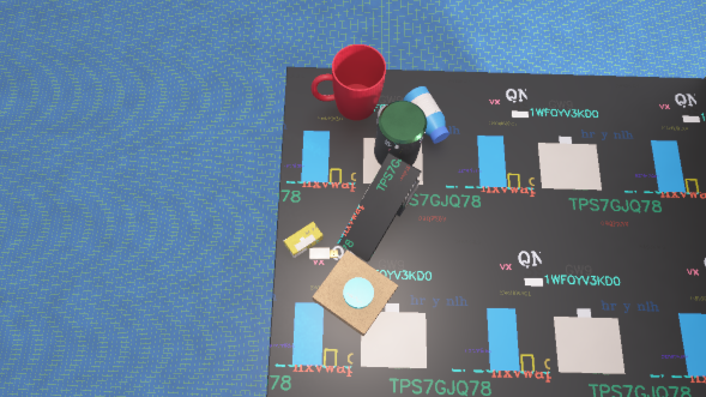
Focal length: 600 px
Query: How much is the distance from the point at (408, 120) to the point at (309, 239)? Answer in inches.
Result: Approximately 9.3 inches
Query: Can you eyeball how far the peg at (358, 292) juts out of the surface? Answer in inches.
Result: Approximately 0.5 inches
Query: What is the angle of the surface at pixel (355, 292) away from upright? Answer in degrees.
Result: Approximately 90°
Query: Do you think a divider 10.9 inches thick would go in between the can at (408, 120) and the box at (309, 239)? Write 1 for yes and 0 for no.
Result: 0
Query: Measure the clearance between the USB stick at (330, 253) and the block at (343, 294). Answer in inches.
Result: Approximately 0.3 inches
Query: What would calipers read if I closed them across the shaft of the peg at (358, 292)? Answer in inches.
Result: Approximately 1.8 inches
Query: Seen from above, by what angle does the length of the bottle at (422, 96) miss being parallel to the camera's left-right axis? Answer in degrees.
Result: Approximately 63°
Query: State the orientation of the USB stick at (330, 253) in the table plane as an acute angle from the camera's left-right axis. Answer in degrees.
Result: Approximately 1°
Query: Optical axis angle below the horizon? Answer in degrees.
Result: Approximately 69°
